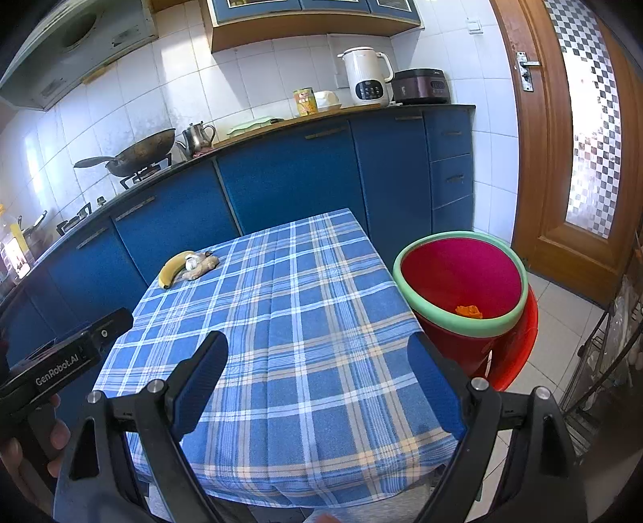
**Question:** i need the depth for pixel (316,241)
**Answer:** 51.0 centimetres

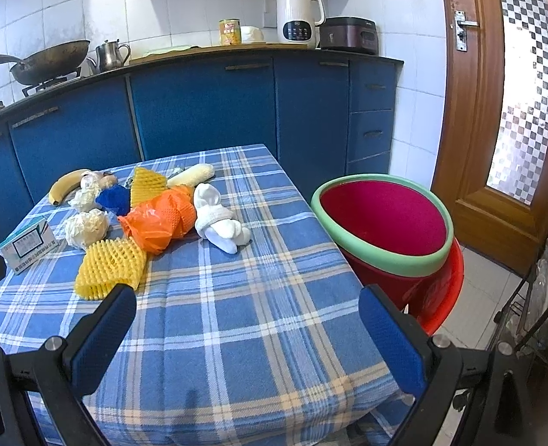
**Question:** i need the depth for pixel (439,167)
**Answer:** 103.2 centimetres

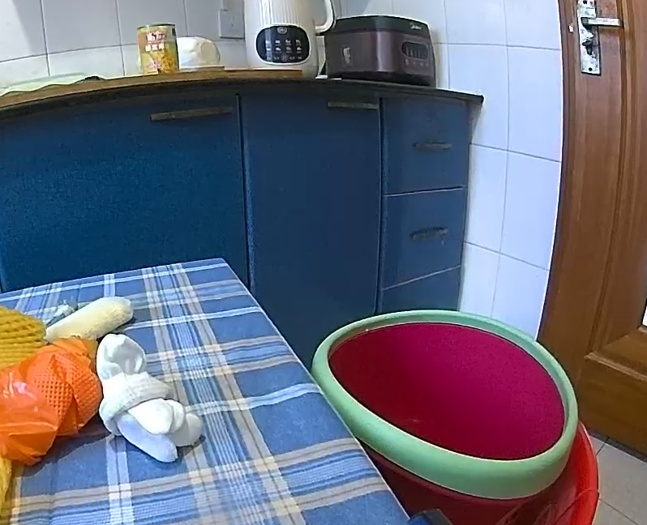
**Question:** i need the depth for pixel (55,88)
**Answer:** 64.5 centimetres

